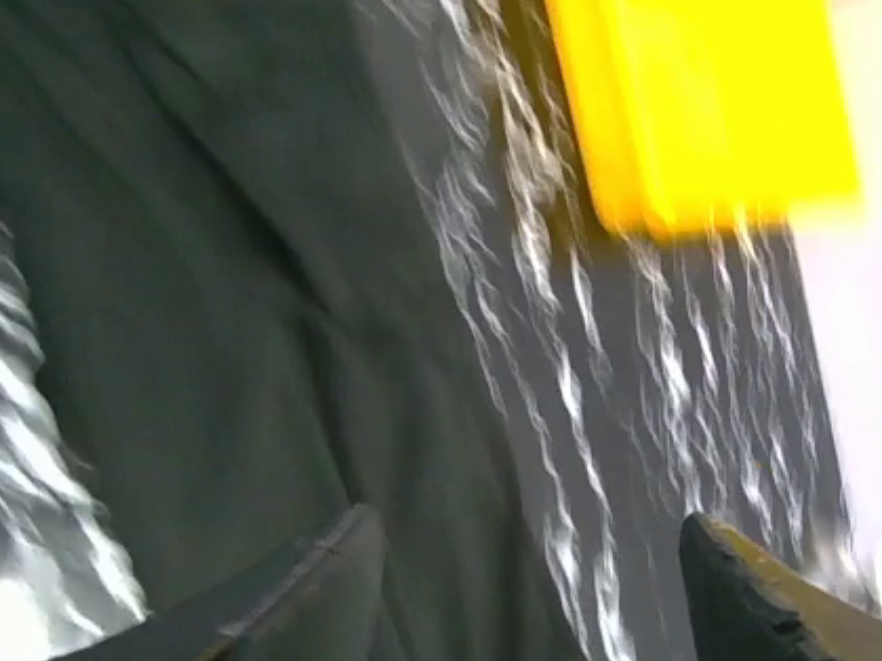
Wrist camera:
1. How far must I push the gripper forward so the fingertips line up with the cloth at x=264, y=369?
The cloth at x=264, y=369 is 18.6cm ahead.
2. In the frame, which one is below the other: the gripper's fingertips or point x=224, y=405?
The gripper's fingertips appear below point x=224, y=405 in the frame.
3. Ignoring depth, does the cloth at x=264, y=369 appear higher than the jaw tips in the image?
Yes.
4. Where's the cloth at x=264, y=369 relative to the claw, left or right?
I'm going with left.
